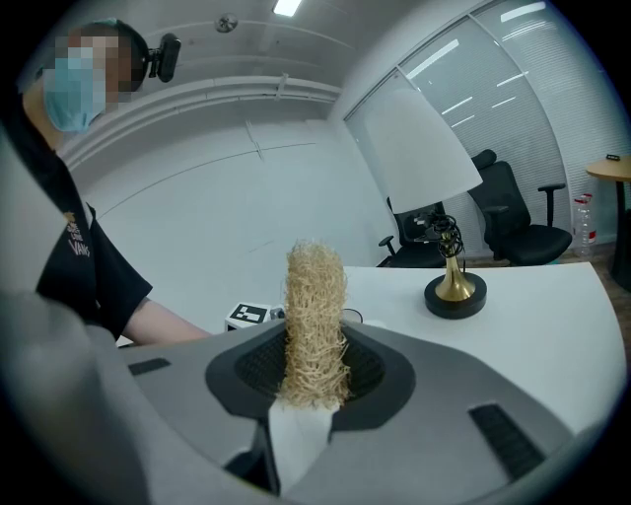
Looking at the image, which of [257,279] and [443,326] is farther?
[257,279]

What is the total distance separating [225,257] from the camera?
137.3cm

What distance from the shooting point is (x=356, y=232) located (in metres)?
2.075

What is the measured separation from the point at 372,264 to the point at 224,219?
2.037m

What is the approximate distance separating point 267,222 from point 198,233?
2.408ft

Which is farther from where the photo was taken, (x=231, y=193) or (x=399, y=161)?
(x=231, y=193)

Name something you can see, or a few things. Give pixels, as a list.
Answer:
- scrubber (316,315)

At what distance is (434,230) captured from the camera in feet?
0.748

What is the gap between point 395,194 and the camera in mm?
219

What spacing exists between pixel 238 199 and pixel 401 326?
67.73 inches

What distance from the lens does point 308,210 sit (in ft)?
5.903

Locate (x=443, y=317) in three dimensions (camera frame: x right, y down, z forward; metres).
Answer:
(0.244, 0.130, 0.215)

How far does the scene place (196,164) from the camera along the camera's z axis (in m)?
1.282

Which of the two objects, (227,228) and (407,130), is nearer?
(407,130)

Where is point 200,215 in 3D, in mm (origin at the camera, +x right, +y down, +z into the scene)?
(-1172, -338, 1293)

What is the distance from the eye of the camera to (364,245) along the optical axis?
2.117 meters

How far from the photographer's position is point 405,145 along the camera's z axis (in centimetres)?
16.1

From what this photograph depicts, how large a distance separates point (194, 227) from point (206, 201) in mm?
295
